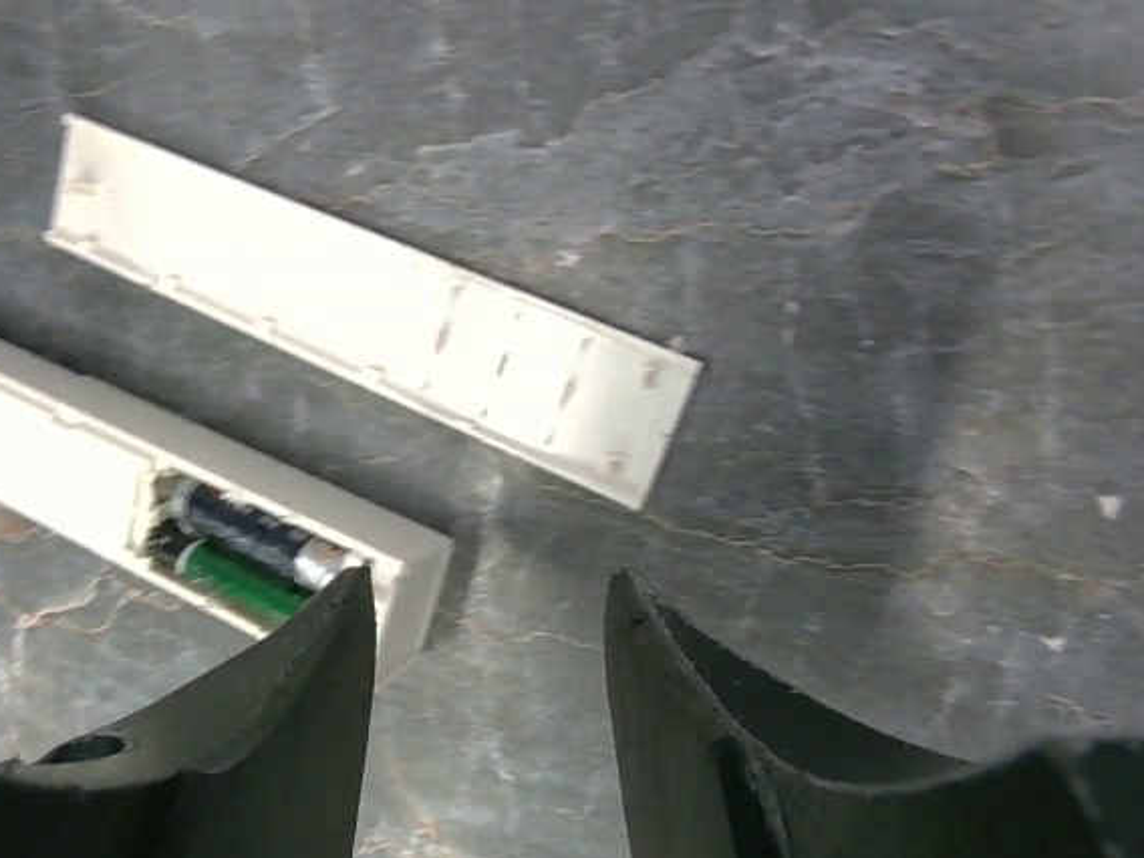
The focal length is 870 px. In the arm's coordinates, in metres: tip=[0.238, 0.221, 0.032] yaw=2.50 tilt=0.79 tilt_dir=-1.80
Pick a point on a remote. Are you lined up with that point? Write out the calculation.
Remote: at (13, 432)
Spot straight below the gripper: (537, 550)
Offset right in the picture ≈ -0.112 m
Offset up in the picture ≈ 0.021 m
Picture right, in the arm's axes = (cos(yaw), sin(yaw)) = (cos(2.50), sin(2.50)) = (-0.801, 0.598)
Picture up, in the arm's axes = (-sin(yaw), cos(yaw)) = (-0.598, -0.801)
Move = offset right · picture right + offset up · picture up = -0.112 · (-0.801, 0.598) + 0.021 · (-0.598, -0.801) = (0.077, -0.084) m
Goal = tip + move = (0.238, 0.221) + (0.077, -0.084) = (0.315, 0.137) m
Distance to move = √(0.077² + (-0.084)²) = 0.114 m
Lined up (within 0.02 m)? 0.114 ≥ 0.02, so no
